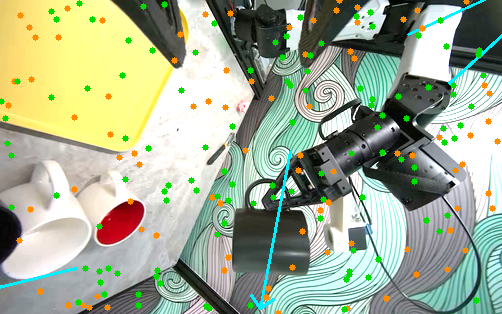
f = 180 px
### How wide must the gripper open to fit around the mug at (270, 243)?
Best guess: 9.8 centimeters.

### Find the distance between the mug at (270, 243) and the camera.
Roughly 22.5 centimeters from the viewpoint.

